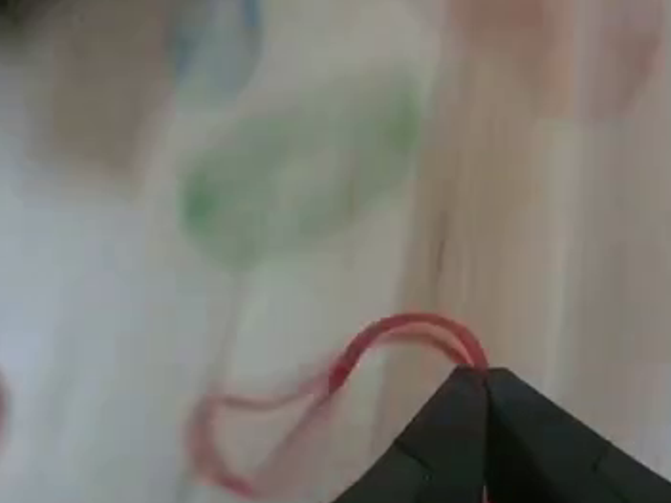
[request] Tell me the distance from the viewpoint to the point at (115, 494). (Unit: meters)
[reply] around 0.165 meters
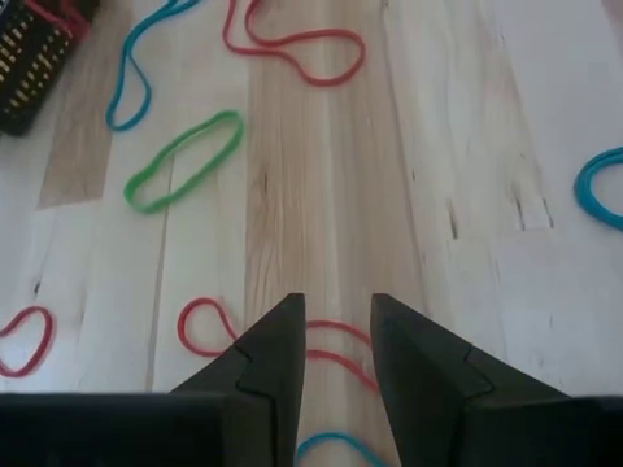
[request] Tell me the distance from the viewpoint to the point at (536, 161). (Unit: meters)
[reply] around 0.179 meters
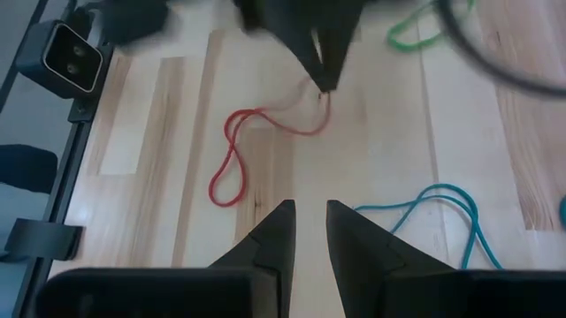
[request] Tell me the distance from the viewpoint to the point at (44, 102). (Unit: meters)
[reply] around 0.273 meters
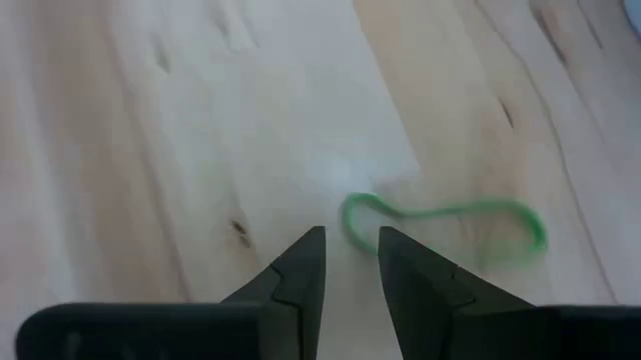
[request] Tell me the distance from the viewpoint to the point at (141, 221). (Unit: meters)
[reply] around 0.118 meters
